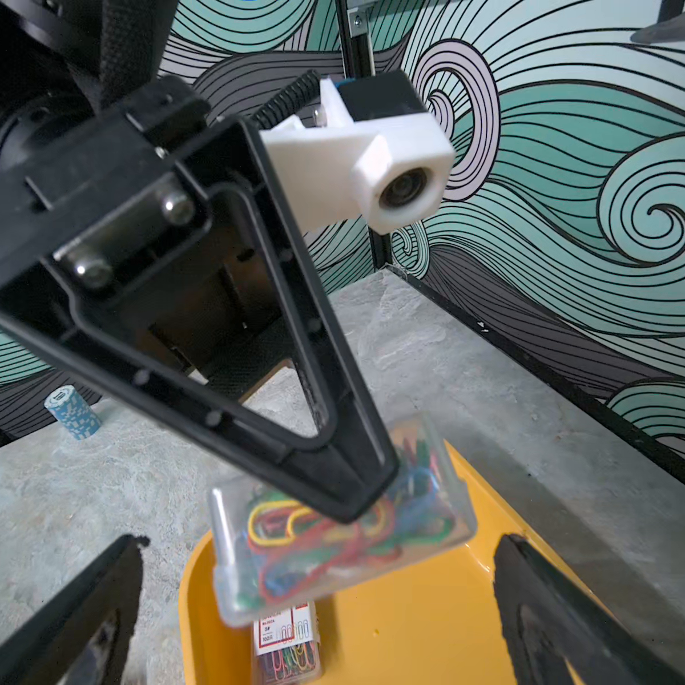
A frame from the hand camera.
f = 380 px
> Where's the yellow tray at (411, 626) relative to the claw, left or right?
right
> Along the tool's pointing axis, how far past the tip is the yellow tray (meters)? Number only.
0.12
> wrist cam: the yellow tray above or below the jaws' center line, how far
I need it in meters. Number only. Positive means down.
0.24
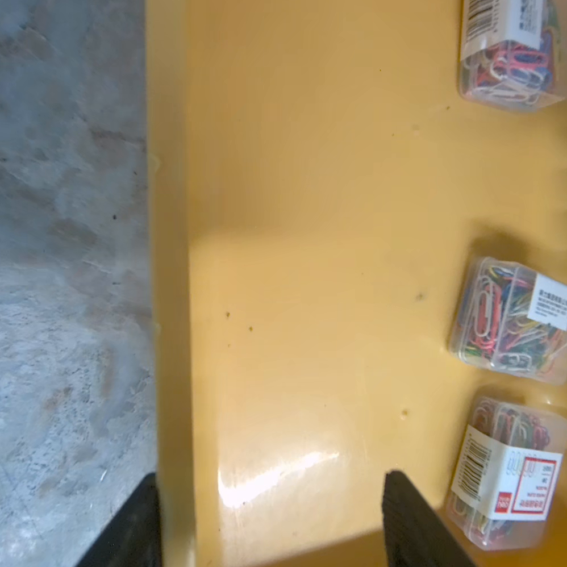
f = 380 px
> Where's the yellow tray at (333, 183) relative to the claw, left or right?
right
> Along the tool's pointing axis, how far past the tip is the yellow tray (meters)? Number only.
0.11
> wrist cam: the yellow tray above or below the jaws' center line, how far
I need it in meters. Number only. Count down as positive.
-0.04
